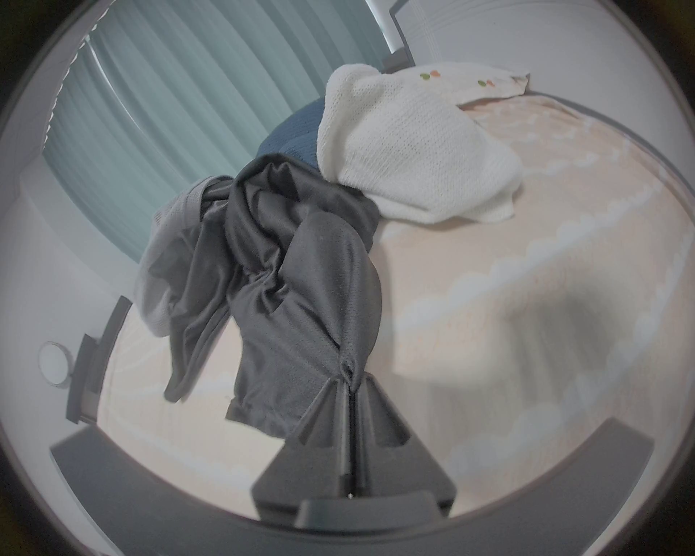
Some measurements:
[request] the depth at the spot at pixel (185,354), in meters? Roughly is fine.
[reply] 0.16
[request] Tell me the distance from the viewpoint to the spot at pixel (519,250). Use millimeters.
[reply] 91
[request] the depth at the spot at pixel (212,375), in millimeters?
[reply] 143
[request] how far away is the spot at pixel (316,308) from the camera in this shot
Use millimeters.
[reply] 111
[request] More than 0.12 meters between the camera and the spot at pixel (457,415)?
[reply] No.
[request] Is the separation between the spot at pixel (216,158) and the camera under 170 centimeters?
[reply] Yes.
